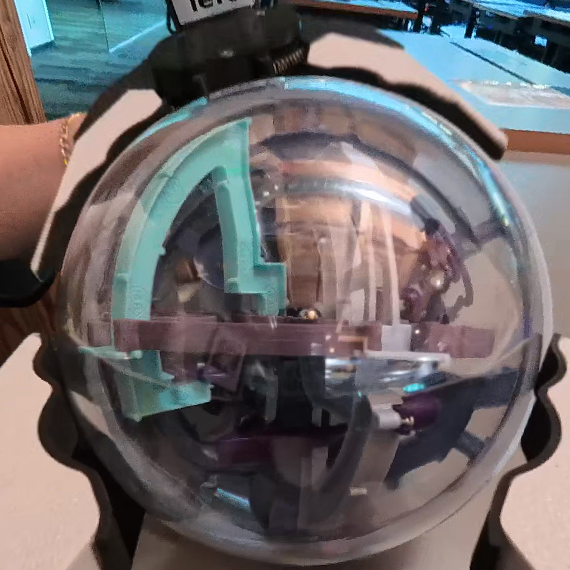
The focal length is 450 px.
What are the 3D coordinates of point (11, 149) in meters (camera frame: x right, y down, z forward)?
(-0.183, -0.087, 0.329)

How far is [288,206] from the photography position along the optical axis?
11.6 cm

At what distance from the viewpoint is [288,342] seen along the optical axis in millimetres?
104

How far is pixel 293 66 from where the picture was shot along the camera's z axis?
22.1 cm

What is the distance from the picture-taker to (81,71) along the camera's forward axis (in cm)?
424.2

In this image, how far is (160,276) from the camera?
11.4cm

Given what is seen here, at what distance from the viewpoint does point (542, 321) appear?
0.368 ft

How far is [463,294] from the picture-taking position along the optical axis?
110mm

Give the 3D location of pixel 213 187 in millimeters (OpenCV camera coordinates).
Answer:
(-17, -23, 118)

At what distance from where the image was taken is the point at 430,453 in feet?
0.35

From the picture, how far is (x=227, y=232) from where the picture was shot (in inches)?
4.50

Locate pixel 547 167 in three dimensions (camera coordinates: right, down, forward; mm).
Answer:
(356, -152, 622)
